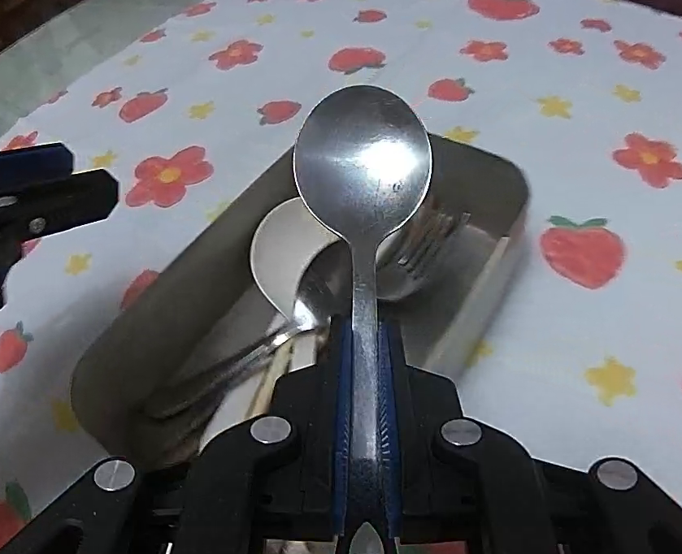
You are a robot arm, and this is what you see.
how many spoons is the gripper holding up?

the gripper is holding one spoon.

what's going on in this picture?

a black and blue gripper is holding a metal spoon above a grey tray of cutlery, on a white cloth printed with strawberries, red flowers and yellow shapes.

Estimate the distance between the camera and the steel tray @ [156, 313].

From where the picture was taken, the steel tray @ [156, 313] is about 21.4cm away.

